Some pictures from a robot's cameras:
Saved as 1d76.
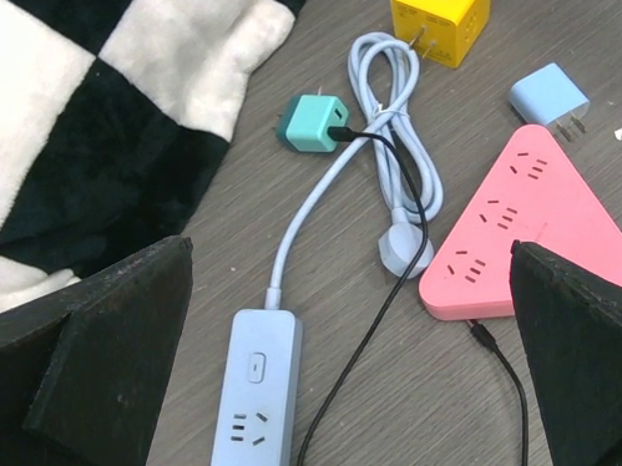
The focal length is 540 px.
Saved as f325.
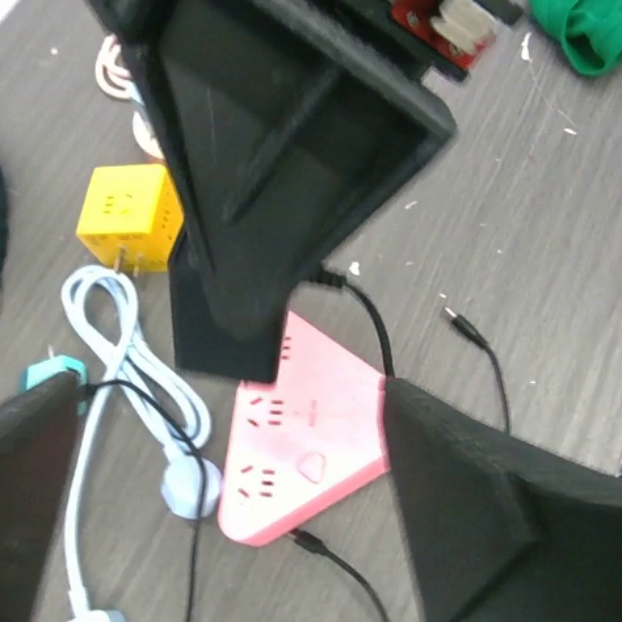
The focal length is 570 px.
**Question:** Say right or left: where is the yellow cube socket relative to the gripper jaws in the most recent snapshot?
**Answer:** left

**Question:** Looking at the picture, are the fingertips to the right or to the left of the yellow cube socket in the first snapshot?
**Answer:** left

